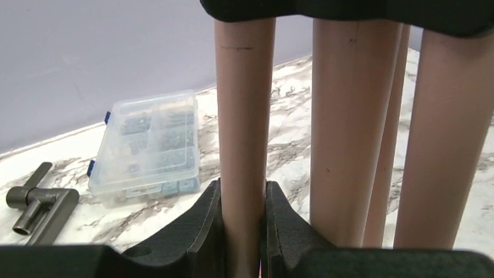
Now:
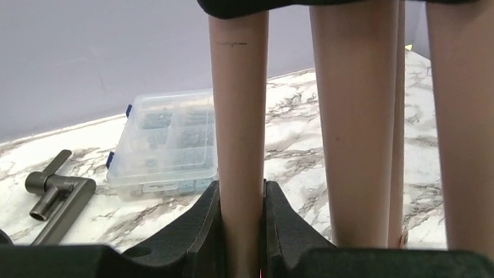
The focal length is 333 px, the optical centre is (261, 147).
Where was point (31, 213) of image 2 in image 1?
[14, 228]
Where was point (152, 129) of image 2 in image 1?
[132, 134]
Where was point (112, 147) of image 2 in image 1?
[93, 156]
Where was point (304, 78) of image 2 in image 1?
[282, 72]
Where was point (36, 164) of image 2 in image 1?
[16, 178]
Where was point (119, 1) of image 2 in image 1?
[89, 8]
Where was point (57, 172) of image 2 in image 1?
[38, 185]
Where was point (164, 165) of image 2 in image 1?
[146, 169]
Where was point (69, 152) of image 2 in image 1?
[50, 165]
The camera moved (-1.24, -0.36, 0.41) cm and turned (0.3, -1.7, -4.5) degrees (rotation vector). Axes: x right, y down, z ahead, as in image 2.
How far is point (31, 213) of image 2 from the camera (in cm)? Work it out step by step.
Match in image 1: (14, 228)
Lens distortion: small
With the camera's turn undone = (14, 228) rotated by (-0.3, 1.7, 4.5) degrees = (23, 209)
Disparity in x = 23 - 31 = -8 px, too small to triangulate
Depth by eye ≈ 39.9 cm
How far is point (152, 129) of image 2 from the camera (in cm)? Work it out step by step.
Match in image 1: (132, 134)
Lens distortion: small
With the camera's turn undone = (132, 134) rotated by (-0.3, 1.7, 4.5) degrees = (145, 126)
Disparity in x = 145 - 152 = -7 px, too small to triangulate
Depth by eye ≈ 48.5 cm
